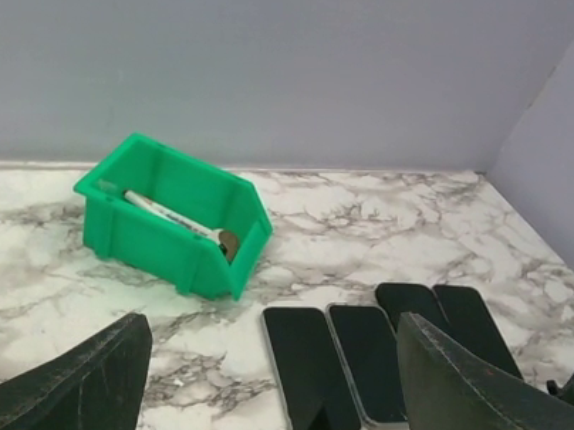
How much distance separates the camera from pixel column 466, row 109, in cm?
~88.8 cm.

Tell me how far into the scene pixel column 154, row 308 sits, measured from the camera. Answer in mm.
~537 mm.

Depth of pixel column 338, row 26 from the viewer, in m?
~0.694 m.

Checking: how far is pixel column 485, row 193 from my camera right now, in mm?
~940 mm.

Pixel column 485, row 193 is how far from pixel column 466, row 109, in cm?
~14.9 cm.

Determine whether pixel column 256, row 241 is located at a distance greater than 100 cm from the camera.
No.

